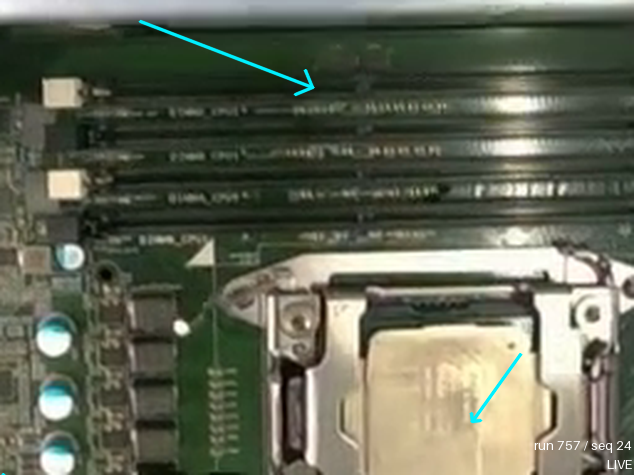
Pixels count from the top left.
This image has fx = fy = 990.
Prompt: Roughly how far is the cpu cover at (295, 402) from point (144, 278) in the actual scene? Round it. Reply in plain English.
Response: Approximately 5 centimetres.

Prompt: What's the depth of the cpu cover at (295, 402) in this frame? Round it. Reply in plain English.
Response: About 24 centimetres.

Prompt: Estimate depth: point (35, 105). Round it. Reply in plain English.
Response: Approximately 22 centimetres.

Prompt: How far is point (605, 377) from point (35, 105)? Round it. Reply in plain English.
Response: I get 15 centimetres.

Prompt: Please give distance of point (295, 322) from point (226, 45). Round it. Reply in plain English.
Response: Around 7 centimetres, point to point.

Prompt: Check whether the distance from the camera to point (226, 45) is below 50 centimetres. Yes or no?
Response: yes

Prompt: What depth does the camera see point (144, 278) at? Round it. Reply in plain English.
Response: Approximately 23 centimetres.

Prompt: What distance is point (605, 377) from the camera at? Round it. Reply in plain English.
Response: About 25 centimetres.

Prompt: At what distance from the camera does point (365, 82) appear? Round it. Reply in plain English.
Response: Estimated at 24 centimetres.

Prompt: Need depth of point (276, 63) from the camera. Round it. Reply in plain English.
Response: The camera is 23 centimetres from point (276, 63).

